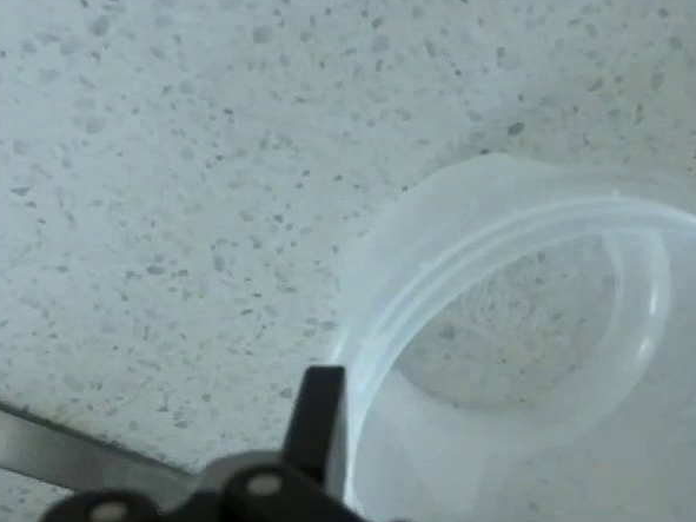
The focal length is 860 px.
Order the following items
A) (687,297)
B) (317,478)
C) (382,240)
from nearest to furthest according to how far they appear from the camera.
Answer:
(317,478)
(382,240)
(687,297)

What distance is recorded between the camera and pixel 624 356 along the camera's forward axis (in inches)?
10.33

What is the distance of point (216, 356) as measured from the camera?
0.811 feet

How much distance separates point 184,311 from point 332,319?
0.135ft

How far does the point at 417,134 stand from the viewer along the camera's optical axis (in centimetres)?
22.8

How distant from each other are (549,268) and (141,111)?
11.9cm

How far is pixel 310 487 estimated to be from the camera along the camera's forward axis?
114mm

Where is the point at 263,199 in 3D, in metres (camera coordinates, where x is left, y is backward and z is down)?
(0.022, -0.231, -0.016)

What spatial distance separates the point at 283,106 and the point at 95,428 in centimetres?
10.8

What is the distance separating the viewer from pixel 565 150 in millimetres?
234

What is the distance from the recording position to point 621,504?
28.6cm

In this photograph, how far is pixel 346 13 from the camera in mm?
215

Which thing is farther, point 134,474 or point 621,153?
point 134,474

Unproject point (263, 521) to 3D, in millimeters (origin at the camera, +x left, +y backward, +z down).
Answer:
(10, -106, 32)

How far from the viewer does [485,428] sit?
0.27 meters

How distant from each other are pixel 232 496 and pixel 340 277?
0.438 feet

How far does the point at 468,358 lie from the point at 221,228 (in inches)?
3.25

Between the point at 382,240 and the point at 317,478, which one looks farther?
the point at 382,240

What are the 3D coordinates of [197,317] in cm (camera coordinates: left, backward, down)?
(4.1, -24.2, 1.6)

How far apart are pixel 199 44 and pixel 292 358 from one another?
9.0 centimetres

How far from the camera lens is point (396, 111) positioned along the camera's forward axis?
0.23 meters

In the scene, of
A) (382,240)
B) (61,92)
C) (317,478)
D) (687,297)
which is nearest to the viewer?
(317,478)

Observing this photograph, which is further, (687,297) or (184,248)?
(687,297)
